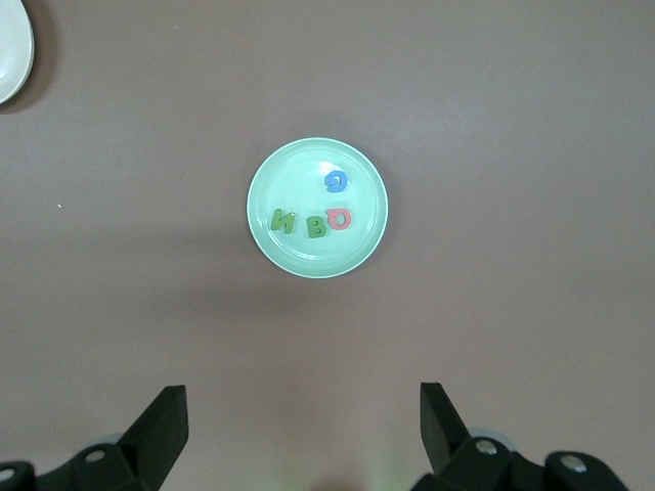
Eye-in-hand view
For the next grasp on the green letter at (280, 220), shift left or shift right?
Left

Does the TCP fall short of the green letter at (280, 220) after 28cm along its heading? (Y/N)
Y

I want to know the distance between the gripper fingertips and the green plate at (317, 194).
43.1cm

